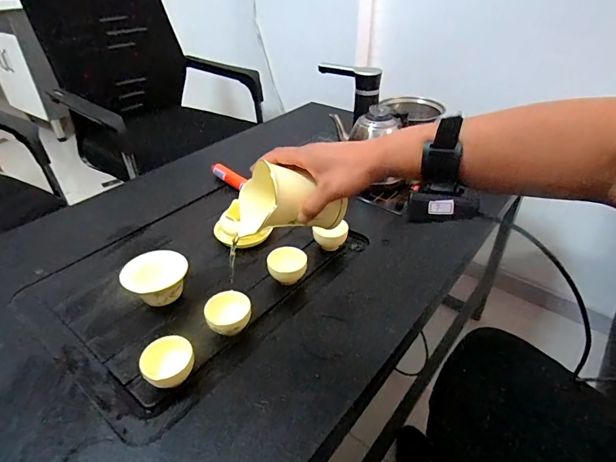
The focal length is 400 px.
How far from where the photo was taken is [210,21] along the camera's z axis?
1.821 m

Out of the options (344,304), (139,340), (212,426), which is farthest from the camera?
(344,304)

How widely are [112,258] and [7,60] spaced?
2.279m

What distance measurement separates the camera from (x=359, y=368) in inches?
19.80

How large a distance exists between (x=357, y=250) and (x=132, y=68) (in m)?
1.212

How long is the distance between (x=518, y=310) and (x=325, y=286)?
91.3 centimetres

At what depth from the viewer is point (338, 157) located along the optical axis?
0.423 m

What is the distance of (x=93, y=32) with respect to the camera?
4.376 ft

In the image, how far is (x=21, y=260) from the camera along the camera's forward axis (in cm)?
66.7

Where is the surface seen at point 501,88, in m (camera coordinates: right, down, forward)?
(0.559, -0.412, 1.144)

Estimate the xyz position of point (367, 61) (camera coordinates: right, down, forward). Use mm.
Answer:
(206, -585, 1366)

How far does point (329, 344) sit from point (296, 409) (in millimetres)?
103

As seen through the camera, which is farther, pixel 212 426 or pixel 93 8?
pixel 93 8

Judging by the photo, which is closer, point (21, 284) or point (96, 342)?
point (96, 342)

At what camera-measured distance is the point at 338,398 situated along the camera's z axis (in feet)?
1.534

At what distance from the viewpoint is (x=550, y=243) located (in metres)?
1.074

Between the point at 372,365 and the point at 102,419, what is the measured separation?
322 millimetres

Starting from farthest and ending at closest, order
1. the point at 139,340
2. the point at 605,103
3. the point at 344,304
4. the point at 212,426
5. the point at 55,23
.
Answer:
the point at 55,23
the point at 344,304
the point at 139,340
the point at 212,426
the point at 605,103

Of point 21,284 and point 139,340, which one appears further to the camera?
point 21,284

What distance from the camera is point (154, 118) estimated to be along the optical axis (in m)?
1.516

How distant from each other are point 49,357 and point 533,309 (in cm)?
127.1

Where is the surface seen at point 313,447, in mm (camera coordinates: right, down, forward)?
(6, 229, 420)

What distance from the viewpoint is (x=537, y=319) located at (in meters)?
1.224
